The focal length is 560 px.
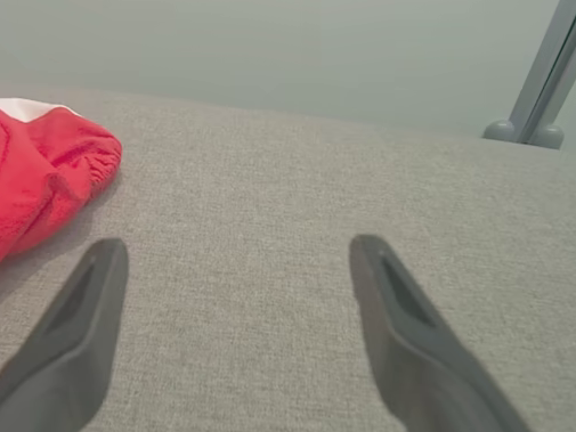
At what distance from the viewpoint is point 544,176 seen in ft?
1.34

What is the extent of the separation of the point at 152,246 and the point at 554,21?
26.45 inches

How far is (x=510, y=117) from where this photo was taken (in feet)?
2.68

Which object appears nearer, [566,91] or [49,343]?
[49,343]

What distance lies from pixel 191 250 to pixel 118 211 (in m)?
0.05

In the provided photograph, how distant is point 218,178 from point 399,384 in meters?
0.26

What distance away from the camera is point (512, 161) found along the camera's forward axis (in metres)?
0.42

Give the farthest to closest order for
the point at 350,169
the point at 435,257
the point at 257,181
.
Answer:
the point at 350,169 → the point at 257,181 → the point at 435,257

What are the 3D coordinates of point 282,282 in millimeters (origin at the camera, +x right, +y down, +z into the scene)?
(-3, 31, 264)

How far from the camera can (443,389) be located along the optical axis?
7.3cm

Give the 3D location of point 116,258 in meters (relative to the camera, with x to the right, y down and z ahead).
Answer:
(-0.030, 0.007, 0.095)

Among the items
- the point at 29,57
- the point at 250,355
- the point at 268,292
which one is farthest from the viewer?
the point at 29,57

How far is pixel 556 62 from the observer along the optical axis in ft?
2.52

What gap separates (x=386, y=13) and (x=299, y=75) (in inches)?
5.33

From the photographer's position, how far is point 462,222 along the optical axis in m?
0.33

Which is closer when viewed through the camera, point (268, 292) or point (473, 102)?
point (268, 292)

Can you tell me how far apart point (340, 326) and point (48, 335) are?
182mm

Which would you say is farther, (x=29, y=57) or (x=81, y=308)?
(x=29, y=57)

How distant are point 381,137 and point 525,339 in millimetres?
214

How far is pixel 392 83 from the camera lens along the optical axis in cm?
77.1

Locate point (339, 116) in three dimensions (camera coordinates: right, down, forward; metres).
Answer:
(0.070, -0.140, 0.793)

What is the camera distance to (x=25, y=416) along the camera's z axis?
66mm

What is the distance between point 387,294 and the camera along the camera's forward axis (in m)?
0.09
